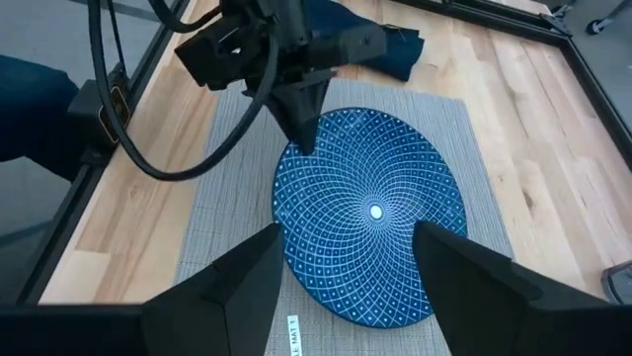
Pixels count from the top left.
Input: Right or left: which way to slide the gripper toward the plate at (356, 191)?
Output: right
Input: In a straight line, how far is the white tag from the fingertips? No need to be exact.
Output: 20 cm
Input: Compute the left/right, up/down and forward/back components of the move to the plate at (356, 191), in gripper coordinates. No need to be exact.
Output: 3 cm right; 8 cm down; 23 cm forward
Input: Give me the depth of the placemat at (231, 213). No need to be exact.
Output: 32 cm
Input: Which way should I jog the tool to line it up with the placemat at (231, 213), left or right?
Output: left
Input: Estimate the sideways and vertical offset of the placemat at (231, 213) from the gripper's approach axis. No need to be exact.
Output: 10 cm left; 9 cm down
